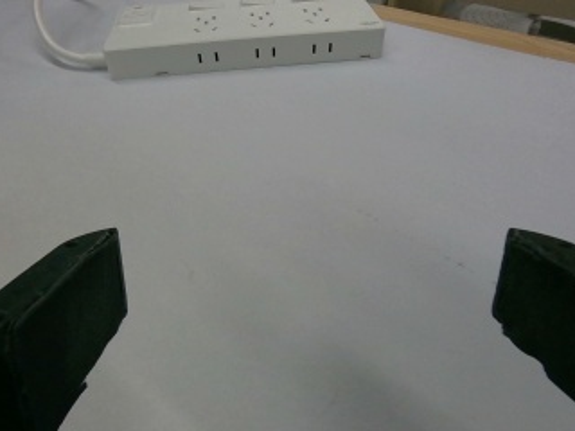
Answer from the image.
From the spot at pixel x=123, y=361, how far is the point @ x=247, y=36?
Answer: 9.4 inches.
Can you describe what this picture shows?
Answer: A mostly empty pale tabletop is seen between two dark gripper fingers, with a white power strip lying at the far side.
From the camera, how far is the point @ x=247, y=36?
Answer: 11.4 inches.
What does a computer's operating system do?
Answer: It manages the computer's hardware and lets other programs run on it.
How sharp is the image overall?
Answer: Slightly soft and grainy
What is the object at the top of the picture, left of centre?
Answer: It is a white power strip with several sockets and a cable.
